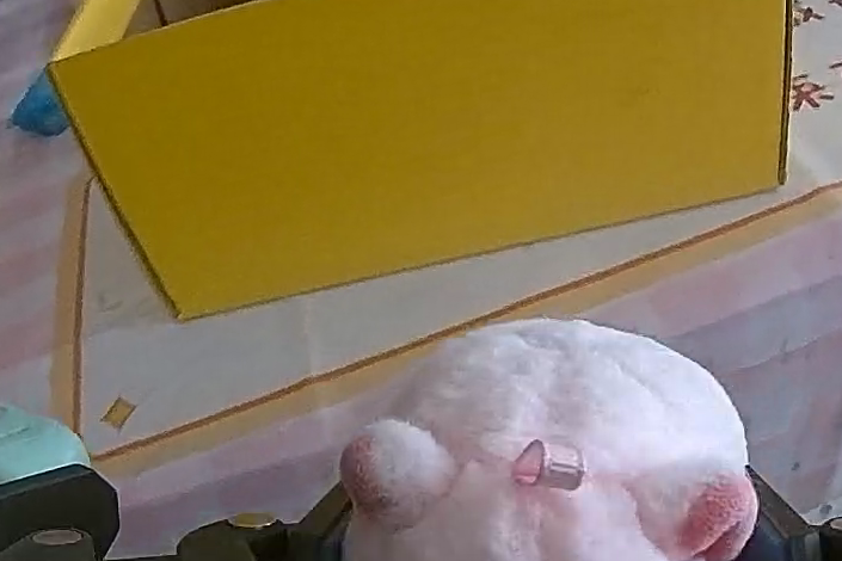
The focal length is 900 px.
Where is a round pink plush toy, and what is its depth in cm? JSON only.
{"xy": [545, 526], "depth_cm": 9.4}
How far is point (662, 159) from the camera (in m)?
0.312
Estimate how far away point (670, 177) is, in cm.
31.9
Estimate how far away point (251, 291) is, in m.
0.318
